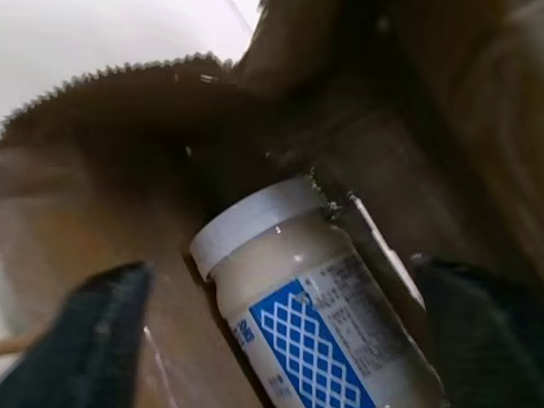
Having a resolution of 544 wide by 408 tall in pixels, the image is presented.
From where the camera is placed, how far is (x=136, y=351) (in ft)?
0.270

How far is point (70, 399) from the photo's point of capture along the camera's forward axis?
0.058m

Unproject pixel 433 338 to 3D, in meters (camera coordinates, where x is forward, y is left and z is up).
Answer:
(0.089, -0.028, -0.023)

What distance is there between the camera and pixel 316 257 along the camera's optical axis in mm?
134

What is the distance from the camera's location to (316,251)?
0.443 feet

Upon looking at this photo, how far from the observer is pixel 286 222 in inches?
5.41

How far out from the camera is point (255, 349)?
0.134 m

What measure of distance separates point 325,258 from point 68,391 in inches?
3.38

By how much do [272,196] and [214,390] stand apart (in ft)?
0.177

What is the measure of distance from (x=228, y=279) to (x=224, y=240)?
0.42 inches

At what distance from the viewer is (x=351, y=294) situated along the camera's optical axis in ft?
0.438

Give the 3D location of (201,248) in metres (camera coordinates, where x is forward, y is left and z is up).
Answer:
(0.140, 0.020, -0.012)

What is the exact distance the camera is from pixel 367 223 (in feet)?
0.471

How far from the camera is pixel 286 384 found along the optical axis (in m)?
0.131

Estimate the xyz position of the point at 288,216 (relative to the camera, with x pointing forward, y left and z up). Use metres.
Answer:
(0.138, -0.004, -0.004)
